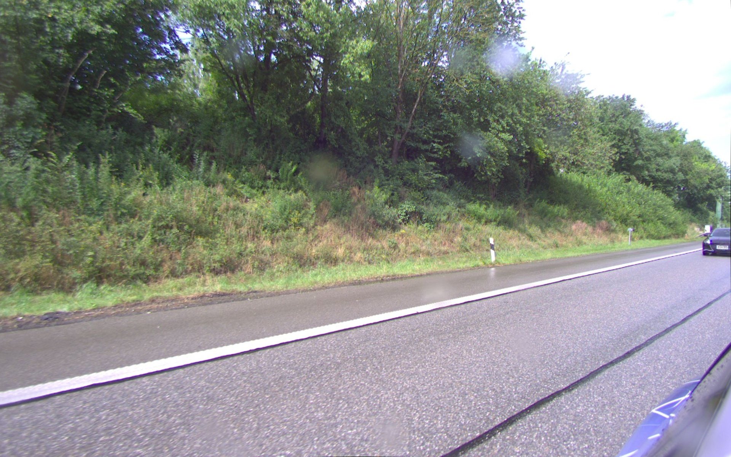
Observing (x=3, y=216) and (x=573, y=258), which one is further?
(x=573, y=258)

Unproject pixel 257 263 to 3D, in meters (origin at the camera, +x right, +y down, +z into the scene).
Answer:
(-3.04, 1.11, 11.14)

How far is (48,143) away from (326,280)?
9165mm

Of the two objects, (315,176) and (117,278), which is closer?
(117,278)

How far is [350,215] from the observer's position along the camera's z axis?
16571 mm

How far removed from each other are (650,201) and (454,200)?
97.0 feet

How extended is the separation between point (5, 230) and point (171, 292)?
3533mm

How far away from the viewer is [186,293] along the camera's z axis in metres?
7.85

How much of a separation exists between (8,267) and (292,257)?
6.68 m

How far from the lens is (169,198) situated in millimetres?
10850

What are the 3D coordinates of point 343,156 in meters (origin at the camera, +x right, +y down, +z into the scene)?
(-0.92, -3.41, 19.83)

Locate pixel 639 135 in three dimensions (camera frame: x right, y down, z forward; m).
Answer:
(33.14, -10.13, 44.93)

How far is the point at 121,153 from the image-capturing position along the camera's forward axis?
1262 cm

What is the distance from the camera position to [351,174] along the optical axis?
63.7ft

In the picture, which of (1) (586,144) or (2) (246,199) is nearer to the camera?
(2) (246,199)

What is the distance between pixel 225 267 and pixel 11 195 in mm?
4981

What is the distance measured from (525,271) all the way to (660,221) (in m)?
41.7

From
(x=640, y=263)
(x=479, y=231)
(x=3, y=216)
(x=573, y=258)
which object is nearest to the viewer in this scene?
(x=3, y=216)

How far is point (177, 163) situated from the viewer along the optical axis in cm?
1368

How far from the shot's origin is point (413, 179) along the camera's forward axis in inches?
824

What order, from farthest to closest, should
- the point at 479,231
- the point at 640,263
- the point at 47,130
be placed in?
the point at 479,231
the point at 640,263
the point at 47,130

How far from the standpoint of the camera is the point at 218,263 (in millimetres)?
10588

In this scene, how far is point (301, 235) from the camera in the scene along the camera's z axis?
1341cm
